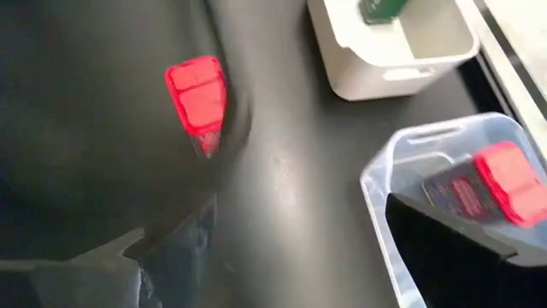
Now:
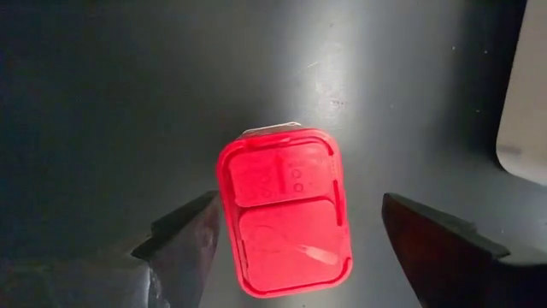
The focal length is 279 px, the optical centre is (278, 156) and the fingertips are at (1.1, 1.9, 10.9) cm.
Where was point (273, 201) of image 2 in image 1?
[194, 84]
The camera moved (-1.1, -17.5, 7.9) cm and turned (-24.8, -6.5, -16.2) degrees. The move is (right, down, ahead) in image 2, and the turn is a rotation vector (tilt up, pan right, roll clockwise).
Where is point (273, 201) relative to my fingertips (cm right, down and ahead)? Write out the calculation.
Match in image 1: (194, 84)
Lens distortion: small
Corrected for the turn = (194, 84) rotated by (24.8, 6.5, 16.2) degrees = (259, -90)
Shift in y = -90 − 201 = -291 px
Pixels from centre = -90 − 156 = -246 px
Depth = (focal length × move down − pixels from centre × move ahead) ÷ shift = (279 × (-17.5) − (-246) × 7.9) ÷ (-291) = (-4882.5 − (-1943.4)) ÷ (-291) = -2939.1 ÷ (-291) = 10.1 cm
Right of the camera = (x − centre x) × depth ÷ focal length = (273 − 278) × 10.1 ÷ 279 = -0.2 cm
Down from the camera = (y − centre y) × depth ÷ focal length = (201 − 156) × 10.1 ÷ 279 = 1.6 cm
Offset = (right, down, depth) − fingertips = (-0.2, 1.6, 10.1) − (1.1, 1.9, 10.9) = (-1.3, -0.3, -0.8) cm
Would the fingertips close on that exact spot? yes
